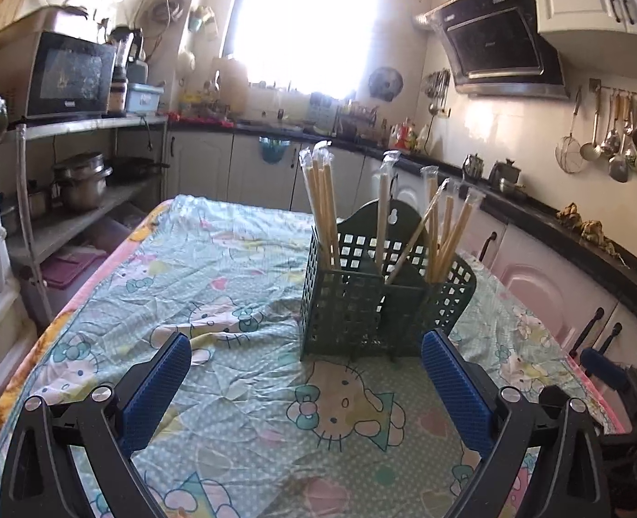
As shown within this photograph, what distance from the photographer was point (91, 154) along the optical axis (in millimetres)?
825

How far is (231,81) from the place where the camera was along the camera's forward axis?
5.818 ft

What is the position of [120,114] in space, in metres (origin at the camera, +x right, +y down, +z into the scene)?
(-0.815, -0.611, 0.853)

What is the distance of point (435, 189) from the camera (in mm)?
310

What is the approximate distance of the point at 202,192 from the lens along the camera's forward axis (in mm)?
1634

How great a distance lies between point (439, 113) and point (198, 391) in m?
2.219

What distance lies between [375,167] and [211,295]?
56.84 inches

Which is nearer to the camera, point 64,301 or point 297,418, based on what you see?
point 297,418

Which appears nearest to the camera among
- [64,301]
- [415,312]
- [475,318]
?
[415,312]

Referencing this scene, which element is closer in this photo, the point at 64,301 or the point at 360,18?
the point at 64,301

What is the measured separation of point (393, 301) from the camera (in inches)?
10.60

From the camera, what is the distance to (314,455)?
18.6 cm

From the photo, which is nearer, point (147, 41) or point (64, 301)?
point (64, 301)

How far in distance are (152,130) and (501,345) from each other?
1.845 meters

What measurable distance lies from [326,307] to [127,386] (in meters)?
0.210

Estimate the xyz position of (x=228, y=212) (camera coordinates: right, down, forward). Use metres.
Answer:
(-0.202, -0.105, 0.611)

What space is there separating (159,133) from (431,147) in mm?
1858

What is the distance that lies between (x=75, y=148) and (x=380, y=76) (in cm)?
219.9

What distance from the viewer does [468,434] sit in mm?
66

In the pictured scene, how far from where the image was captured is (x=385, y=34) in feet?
5.827

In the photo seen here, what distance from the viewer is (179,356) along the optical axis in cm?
9.2

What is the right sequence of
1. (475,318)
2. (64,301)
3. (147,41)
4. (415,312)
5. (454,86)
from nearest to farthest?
1. (415,312)
2. (475,318)
3. (64,301)
4. (147,41)
5. (454,86)

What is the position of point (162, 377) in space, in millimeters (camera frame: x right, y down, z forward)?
(-51, 40, 78)
